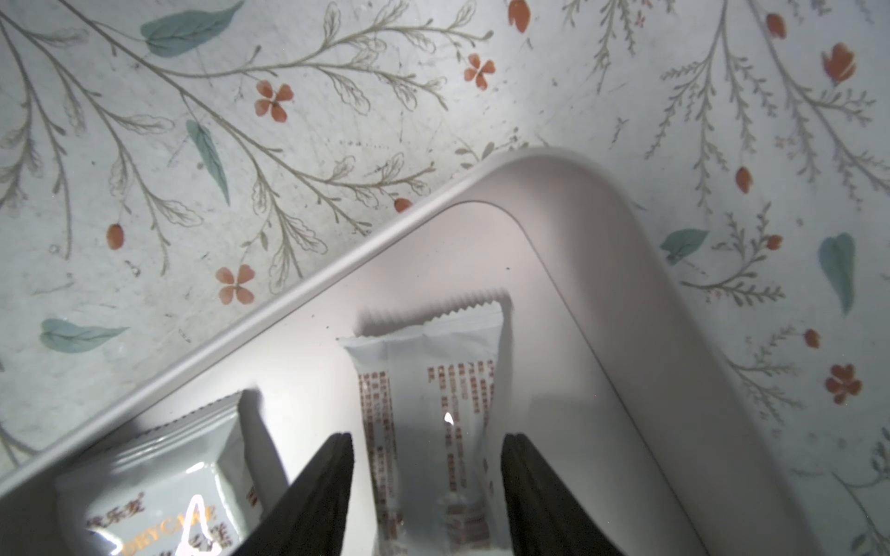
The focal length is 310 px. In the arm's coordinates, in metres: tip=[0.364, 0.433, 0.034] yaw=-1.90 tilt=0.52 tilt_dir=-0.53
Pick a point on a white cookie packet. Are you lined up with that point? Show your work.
White cookie packet: at (433, 384)
Going straight down, the gripper lands at: (431, 443)
Error right in the picture ~ 0.001 m
Error up in the picture ~ 0.017 m
Picture right, in the arm's axes = (cos(yaw), sin(yaw)) = (cos(-1.90), sin(-1.90)) = (-0.323, -0.946)
Picture up, in the arm's axes = (-sin(yaw), cos(yaw)) = (0.946, -0.323)
Move = error right * picture right + error up * picture up = 0.001 * (-0.323, -0.946) + 0.017 * (0.946, -0.323) = (0.016, -0.006) m
New position = tip + move = (0.364, 0.433) + (0.016, -0.006) = (0.380, 0.427) m
Length of the move = sqrt(0.016**2 + (-0.006)**2) = 0.017 m
Lined up (within 0.02 m)? 0.017 < 0.02, so yes
